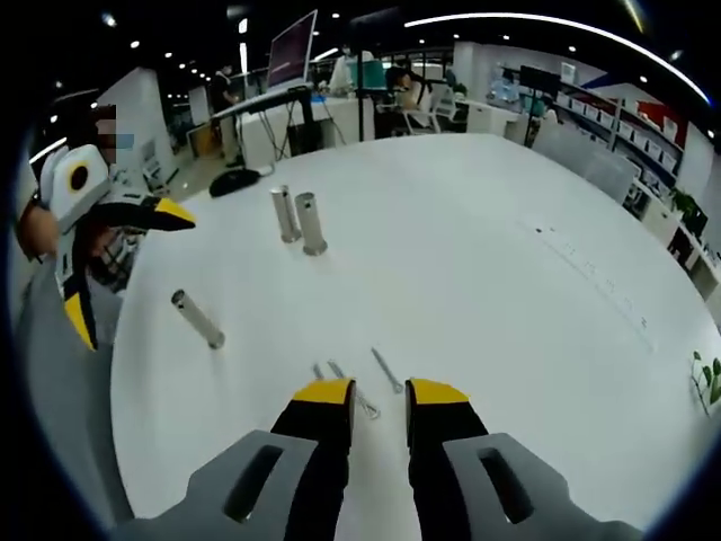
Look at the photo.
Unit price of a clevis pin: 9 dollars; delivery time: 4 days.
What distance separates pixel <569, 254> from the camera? Around 0.247 m.
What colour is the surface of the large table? The surface of the table is white.
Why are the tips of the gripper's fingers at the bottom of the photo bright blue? They are yellow, not blue.
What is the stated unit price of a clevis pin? The stated unit price of a clevis pin is 9 dollars.
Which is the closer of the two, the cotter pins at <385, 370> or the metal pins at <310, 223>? The cotter pins.
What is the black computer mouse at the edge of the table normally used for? It is normally used to move a pointer and select items on a computer screen.
